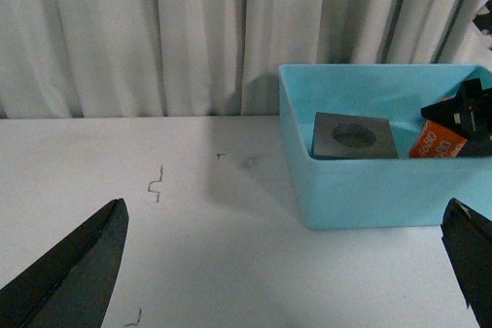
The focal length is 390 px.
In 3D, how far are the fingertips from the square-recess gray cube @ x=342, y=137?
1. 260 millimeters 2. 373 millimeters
2.
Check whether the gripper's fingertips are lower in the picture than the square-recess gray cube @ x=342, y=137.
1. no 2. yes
2.
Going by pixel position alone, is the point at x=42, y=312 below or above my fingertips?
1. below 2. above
1.
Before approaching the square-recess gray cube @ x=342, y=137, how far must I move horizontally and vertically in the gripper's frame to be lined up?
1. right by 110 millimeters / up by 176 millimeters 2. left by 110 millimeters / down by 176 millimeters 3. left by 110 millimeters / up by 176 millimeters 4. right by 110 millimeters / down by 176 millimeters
4.
